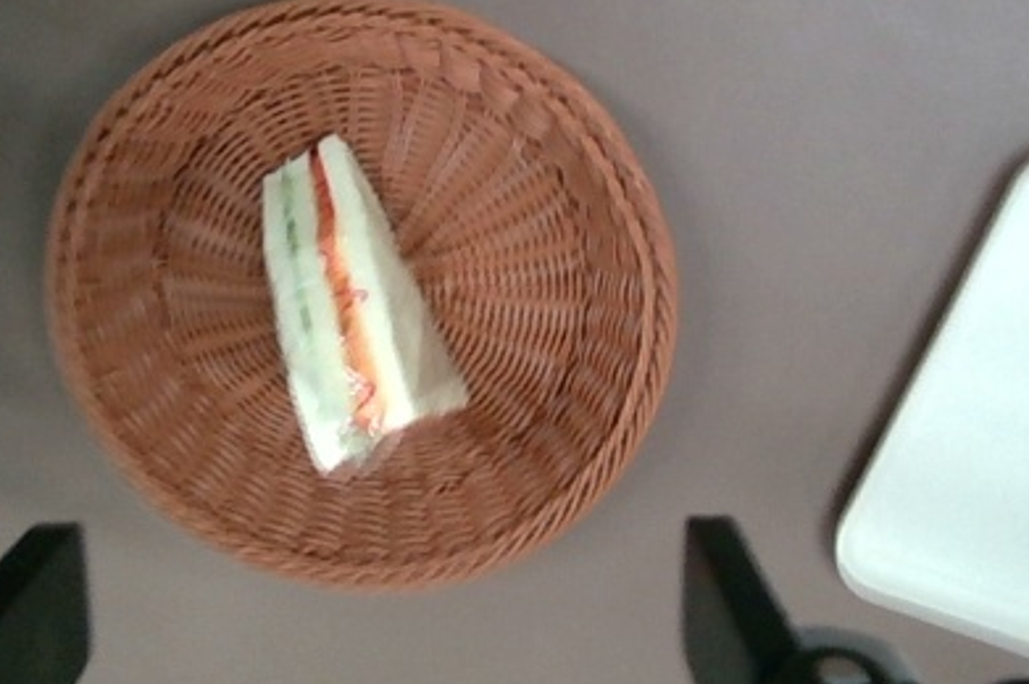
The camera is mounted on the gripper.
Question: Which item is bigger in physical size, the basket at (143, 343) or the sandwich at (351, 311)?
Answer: basket

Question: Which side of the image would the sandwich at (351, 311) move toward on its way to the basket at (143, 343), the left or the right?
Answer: left

